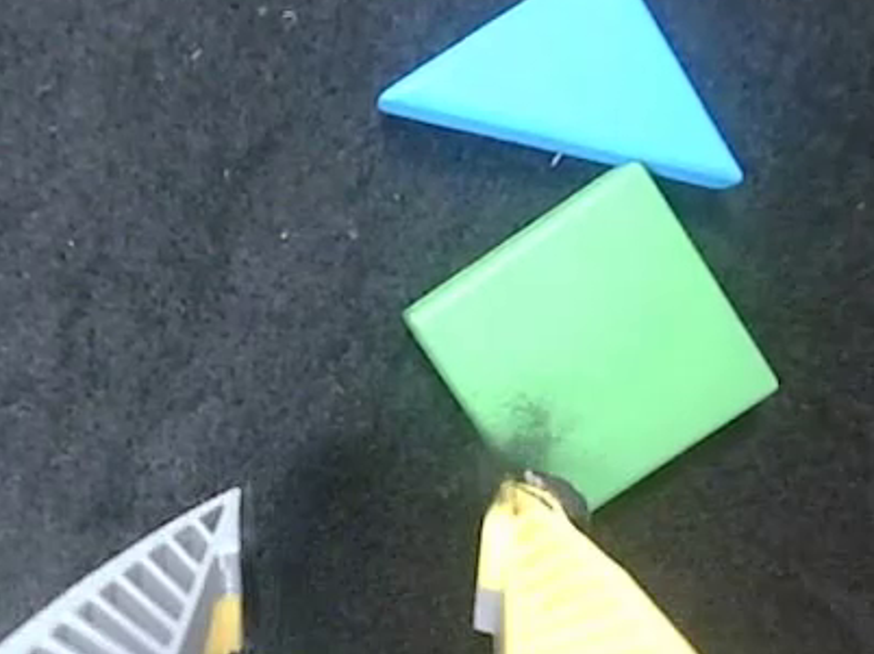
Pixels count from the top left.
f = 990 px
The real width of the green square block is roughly 35 mm.
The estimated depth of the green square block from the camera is 126 mm.
